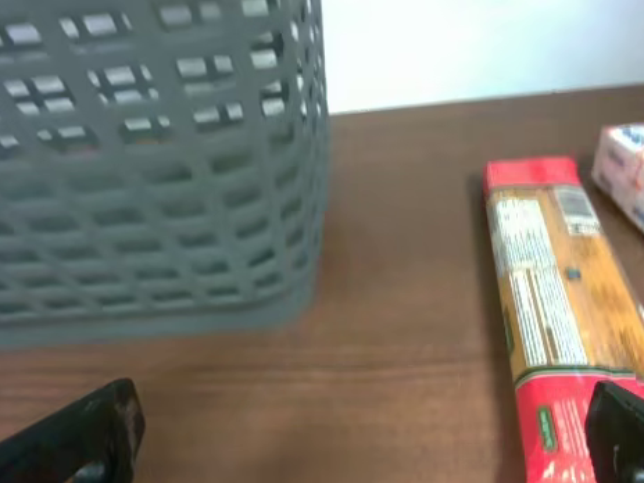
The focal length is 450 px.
1. What depth does the camera see pixel 122,314 at? Measure in m.
0.315 m
2. Guess how far pixel 376,74 is from the lens. Measure in m.
0.584 m
3. distance from camera to pixel 432,257? Measure in m.
0.362 m
4. How far does pixel 575,465 lie from the point of view of this shot? Measure in m.
0.194 m
5. I need the actual distance from pixel 376,74 to pixel 575,465, not the on-screen one. Measure in m.
0.508 m
6. How far away does pixel 357,294 sit from the point where this was shot? Measure in m.
0.345 m
7. In this photo, does pixel 250,442 lie less than 0.2 m from the point the shot was taken from? Return a boolean.
false
8. need distance pixel 357,294 to pixel 250,442
Measure in m.
0.128 m
